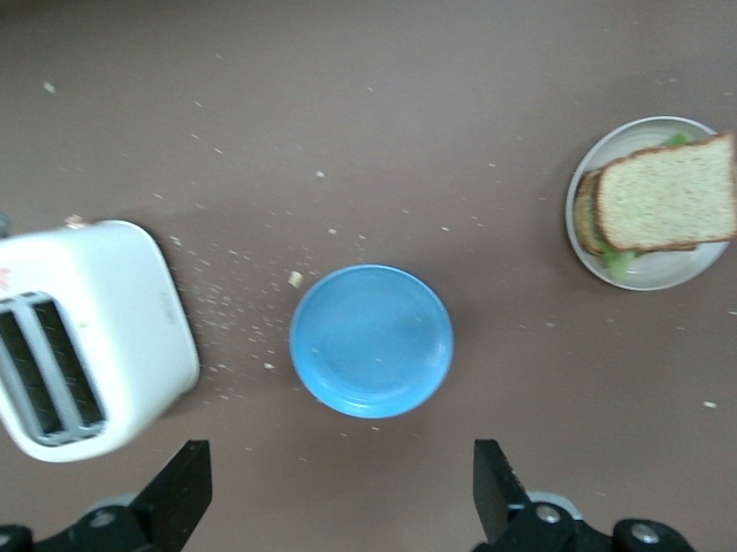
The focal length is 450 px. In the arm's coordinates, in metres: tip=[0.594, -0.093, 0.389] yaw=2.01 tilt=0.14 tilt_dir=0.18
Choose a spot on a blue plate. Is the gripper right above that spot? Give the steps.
Blue plate: pixel (372, 330)
Spot straight below the gripper: (375, 263)
Gap right in the picture ≈ -0.005 m
Gap up in the picture ≈ -0.087 m
Picture right, in the arm's axes = (cos(yaw), sin(yaw)) = (cos(2.01), sin(2.01)) = (-0.425, 0.905)
Picture up, in the arm's axes = (-sin(yaw), cos(yaw)) = (-0.905, -0.425)
Move = gap right · picture right + gap up · picture up = -0.005 · (-0.425, 0.905) + (-0.087) · (-0.905, -0.425) = (0.081, 0.032) m
Goal = tip + move = (0.594, -0.093) + (0.081, 0.032) = (0.675, -0.061) m
Length of the move = √(0.081² + 0.032²) = 0.087 m
Lined up (within 0.02 m)? 0.087 ≥ 0.02, so no
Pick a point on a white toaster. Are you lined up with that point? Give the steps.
White toaster: pixel (98, 353)
Spot straight below the gripper: (375, 263)
Gap right in the picture ≈ -0.251 m
Gap up in the picture ≈ -0.054 m
Picture right, in the arm's axes = (cos(yaw), sin(yaw)) = (cos(2.01), sin(2.01)) = (-0.425, 0.905)
Picture up, in the arm's axes = (-sin(yaw), cos(yaw)) = (-0.905, -0.425)
Move = gap right · picture right + gap up · picture up = -0.251 · (-0.425, 0.905) + (-0.054) · (-0.905, -0.425) = (0.156, -0.204) m
Goal = tip + move = (0.594, -0.093) + (0.156, -0.204) = (0.750, -0.297) m
Length of the move = √(0.156² + (-0.204)²) = 0.257 m
Lined up (within 0.02 m)? 0.257 ≥ 0.02, so no
